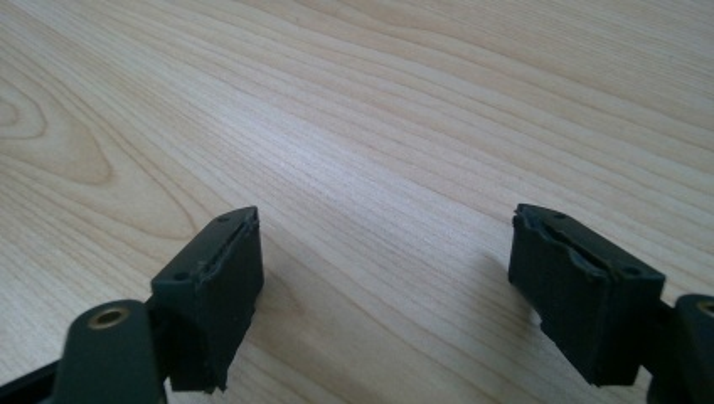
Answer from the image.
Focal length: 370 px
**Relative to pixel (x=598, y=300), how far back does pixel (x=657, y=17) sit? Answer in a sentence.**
Seen from the camera, pixel (x=657, y=17) lies further off than pixel (x=598, y=300) by about 10.5 cm.

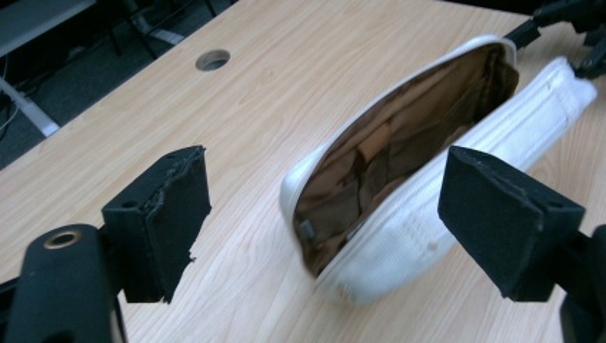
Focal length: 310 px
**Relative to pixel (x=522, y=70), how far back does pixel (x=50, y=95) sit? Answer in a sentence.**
Seen from the camera, pixel (x=50, y=95) lies further off than pixel (x=522, y=70) by about 135.6 cm.

